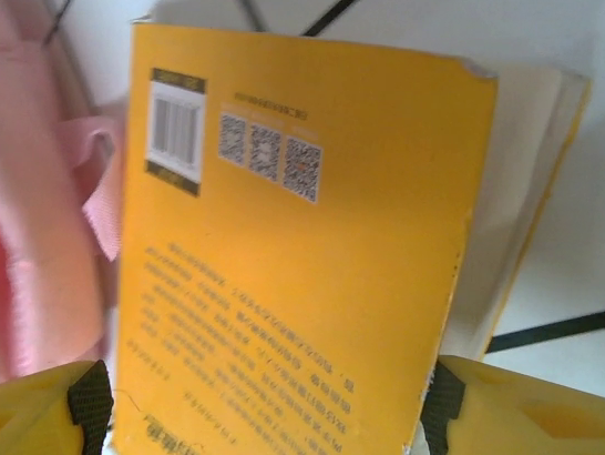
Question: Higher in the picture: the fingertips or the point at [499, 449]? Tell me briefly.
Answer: The fingertips are higher in the picture.

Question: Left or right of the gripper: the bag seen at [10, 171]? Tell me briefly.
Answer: Should be left.

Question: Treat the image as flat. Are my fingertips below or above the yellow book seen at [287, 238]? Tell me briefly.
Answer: In the image, the fingertips are below the yellow book seen at [287, 238].

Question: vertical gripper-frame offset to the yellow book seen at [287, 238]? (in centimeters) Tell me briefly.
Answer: 2 cm up.

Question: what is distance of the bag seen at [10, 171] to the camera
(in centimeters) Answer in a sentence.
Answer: I'd say 19 cm.

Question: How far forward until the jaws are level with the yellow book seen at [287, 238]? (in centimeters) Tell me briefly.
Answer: Approx. 3 cm.

